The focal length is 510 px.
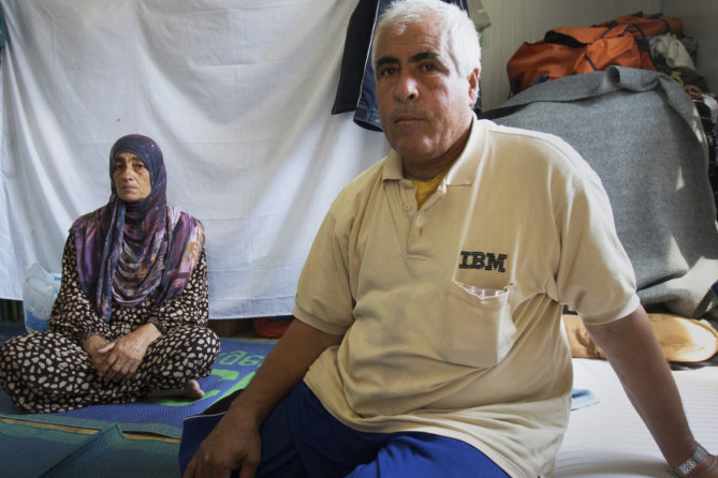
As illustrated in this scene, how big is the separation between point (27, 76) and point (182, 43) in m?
0.97

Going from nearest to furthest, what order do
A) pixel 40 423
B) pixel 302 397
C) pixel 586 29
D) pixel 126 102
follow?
1. pixel 302 397
2. pixel 40 423
3. pixel 586 29
4. pixel 126 102

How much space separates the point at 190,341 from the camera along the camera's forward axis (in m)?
1.76

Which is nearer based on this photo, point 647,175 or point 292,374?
point 292,374

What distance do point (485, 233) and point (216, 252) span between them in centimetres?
201

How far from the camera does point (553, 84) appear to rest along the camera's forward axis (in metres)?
2.08

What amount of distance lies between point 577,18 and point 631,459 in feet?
7.67

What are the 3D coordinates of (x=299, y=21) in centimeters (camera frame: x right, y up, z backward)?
(-29, 105, -247)

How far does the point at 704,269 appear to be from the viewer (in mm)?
1796

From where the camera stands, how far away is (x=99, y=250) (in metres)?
1.92

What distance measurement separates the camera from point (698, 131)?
6.08 feet

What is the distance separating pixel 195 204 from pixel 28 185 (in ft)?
3.36

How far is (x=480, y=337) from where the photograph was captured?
791mm

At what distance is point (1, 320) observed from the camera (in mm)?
3090

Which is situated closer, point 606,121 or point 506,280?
point 506,280

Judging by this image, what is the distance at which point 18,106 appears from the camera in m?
2.79

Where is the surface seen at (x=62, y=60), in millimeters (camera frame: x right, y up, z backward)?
(-1608, 969, -2744)

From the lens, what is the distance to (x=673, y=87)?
6.33 ft

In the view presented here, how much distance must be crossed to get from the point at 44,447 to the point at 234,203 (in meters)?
1.45

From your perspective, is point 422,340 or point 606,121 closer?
point 422,340

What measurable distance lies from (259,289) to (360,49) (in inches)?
49.2

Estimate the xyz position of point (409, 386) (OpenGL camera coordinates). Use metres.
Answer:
(0.08, -0.24, -0.84)

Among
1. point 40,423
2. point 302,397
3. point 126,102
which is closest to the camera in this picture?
point 302,397
